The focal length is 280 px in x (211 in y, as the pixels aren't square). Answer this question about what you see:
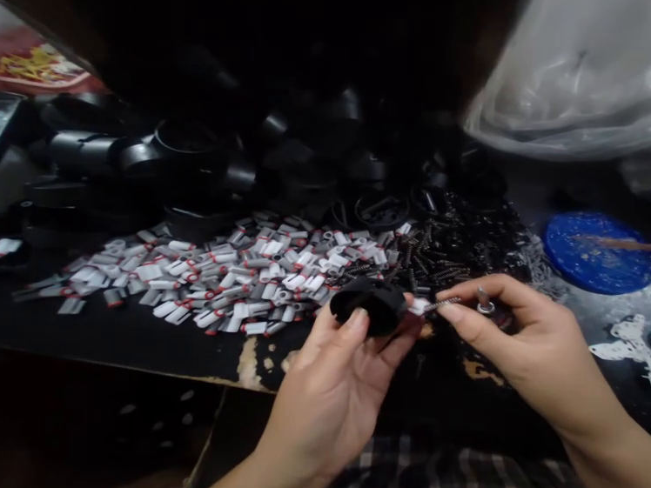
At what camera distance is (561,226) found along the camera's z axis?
27.4 cm

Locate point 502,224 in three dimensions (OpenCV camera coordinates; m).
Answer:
(0.192, -0.027, 0.271)

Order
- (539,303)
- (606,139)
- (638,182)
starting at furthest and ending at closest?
(638,182)
(606,139)
(539,303)

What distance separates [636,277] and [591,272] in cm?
5.9

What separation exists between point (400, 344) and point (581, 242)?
0.239m

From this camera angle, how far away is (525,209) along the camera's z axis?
11.66 inches

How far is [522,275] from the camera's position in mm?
250

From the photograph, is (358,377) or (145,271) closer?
(358,377)

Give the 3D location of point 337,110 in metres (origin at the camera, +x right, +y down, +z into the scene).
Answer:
(0.011, -0.175, 0.259)

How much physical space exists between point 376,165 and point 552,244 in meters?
0.226

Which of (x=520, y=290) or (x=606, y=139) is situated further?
(x=606, y=139)

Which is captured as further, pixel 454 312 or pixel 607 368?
pixel 607 368

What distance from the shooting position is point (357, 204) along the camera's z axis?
25.5cm

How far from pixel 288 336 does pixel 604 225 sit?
0.381 metres

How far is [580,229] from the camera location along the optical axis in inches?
10.61

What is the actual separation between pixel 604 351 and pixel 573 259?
0.374ft

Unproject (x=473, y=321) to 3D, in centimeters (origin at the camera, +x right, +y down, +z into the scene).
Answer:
(8.7, 6.3, 15.9)

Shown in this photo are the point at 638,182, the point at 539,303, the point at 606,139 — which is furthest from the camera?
the point at 638,182

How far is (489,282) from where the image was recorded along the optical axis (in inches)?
6.53

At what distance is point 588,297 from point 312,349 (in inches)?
10.91

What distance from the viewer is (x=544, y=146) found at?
0.242 metres

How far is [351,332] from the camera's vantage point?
0.191 metres

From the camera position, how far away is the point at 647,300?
9.27 inches
